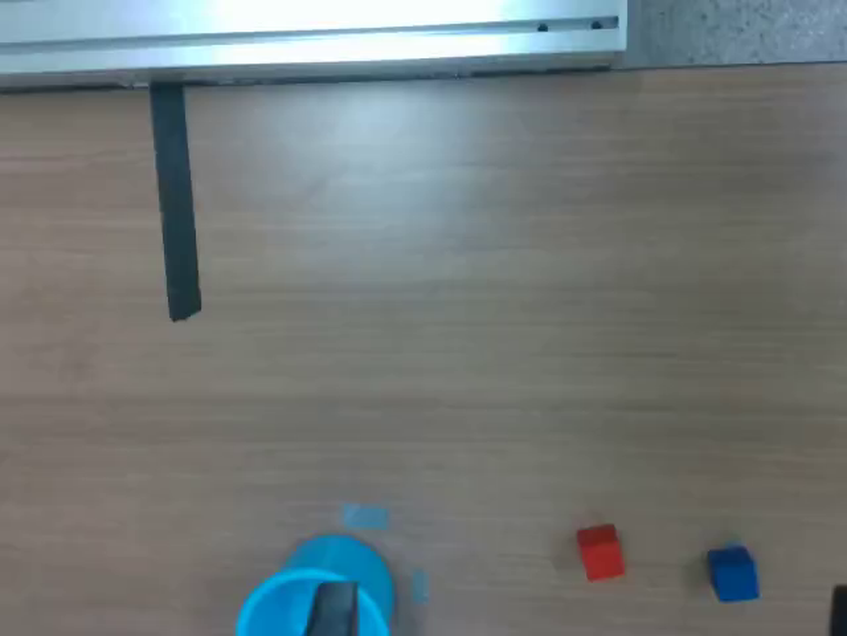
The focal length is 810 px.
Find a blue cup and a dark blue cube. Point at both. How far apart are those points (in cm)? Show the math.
Blue cup: pixel (281, 610), depth: about 57.7 cm
Dark blue cube: pixel (732, 571), depth: about 52.6 cm
Gap in the image plane: about 30.3 cm
Depth gap = 57.7 - 52.6 = 5.1 cm
Total distance = sqrt(gap in the image plane^2 + depth gap^2) = sqrt(30.3^2 + 5.1^2) = 30.7 cm
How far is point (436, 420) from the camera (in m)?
0.560
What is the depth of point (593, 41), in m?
0.459
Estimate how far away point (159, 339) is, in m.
0.572
